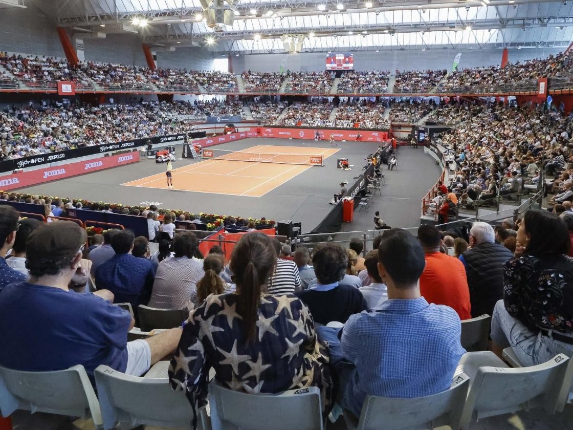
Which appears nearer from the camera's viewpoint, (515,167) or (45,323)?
(45,323)

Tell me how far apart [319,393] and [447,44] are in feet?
207

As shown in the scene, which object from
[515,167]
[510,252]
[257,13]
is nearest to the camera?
[510,252]

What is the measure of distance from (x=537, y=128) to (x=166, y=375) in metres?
26.9

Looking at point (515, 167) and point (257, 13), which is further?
point (257, 13)

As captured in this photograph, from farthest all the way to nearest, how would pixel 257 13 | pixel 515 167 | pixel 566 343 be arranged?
1. pixel 257 13
2. pixel 515 167
3. pixel 566 343

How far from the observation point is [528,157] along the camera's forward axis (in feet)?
60.7

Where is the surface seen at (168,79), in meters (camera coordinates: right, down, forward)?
(-15.37, -17.57, 55.24)

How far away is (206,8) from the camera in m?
24.6

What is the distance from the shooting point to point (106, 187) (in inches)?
1012

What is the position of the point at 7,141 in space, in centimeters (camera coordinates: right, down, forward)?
(-2000, -527, 3068)

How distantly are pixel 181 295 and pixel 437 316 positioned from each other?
11.1ft

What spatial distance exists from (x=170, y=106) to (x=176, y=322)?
5460 cm

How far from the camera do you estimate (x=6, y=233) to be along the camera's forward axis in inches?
139

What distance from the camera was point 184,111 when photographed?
55932 mm

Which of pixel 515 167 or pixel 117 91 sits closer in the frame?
pixel 515 167

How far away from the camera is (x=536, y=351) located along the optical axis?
330 cm

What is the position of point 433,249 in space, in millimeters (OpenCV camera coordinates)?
(1605, 377, 4608)

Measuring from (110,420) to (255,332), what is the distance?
4.35ft

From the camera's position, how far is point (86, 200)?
20.6 meters

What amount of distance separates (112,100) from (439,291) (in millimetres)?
51321

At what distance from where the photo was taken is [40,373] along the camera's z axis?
2770mm

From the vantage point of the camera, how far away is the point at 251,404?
258 cm
